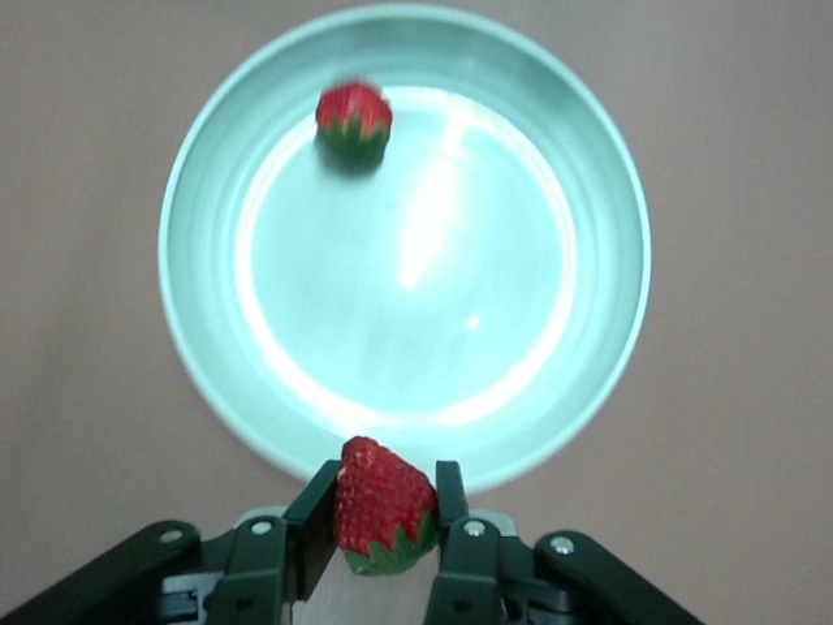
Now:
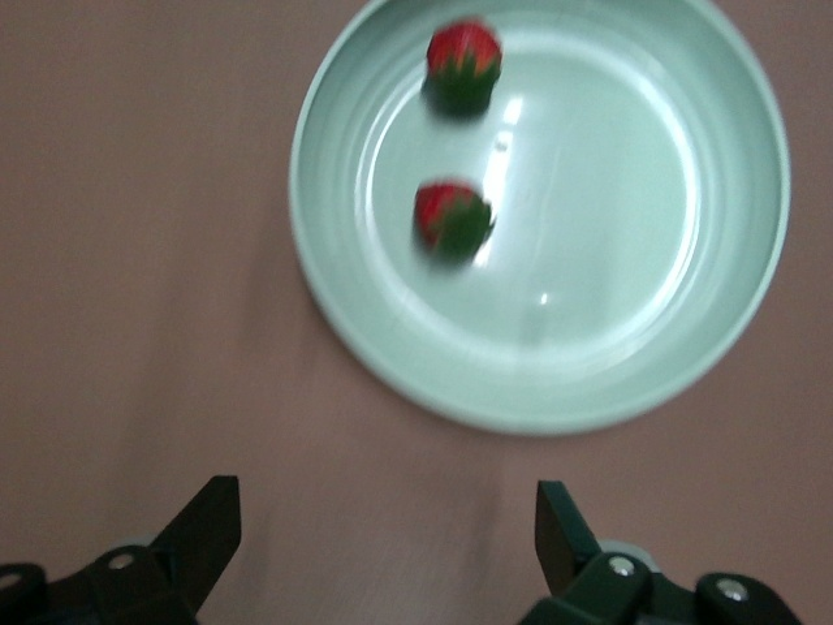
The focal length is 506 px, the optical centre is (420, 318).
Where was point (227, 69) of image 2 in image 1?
[105, 100]
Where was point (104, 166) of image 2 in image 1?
out of view
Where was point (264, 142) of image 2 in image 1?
[144, 182]
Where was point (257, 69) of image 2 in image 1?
[139, 103]
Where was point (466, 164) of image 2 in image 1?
[355, 220]
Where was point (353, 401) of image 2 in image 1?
[227, 454]
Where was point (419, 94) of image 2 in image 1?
[307, 148]
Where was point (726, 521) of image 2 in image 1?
hidden
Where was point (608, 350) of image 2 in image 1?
[480, 412]
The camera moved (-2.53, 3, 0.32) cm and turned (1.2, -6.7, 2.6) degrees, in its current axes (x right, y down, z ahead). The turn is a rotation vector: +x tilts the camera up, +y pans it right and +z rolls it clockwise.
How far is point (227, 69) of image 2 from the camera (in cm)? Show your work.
Match in image 1: (105, 100)
Lens distortion: small
Without the rotation = (105, 100) rotated by (-1.2, 6.7, -2.6) degrees = (176, 138)
Disparity in y = 138 − 69 = 69 px
Pixels from centre = 138 − 318 = -180 px
Depth = (focal length × move down − pixels from centre × move ahead) / disparity = (506 × 3 − (-180) × 0.32) / 69 = (1518 − (-57.6)) / 69 = 1575.6 / 69 = 22.8 cm
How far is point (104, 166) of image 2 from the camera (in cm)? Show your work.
Match in image 1: out of view, so can't triangulate
Estimated depth ≈ 22.8 cm
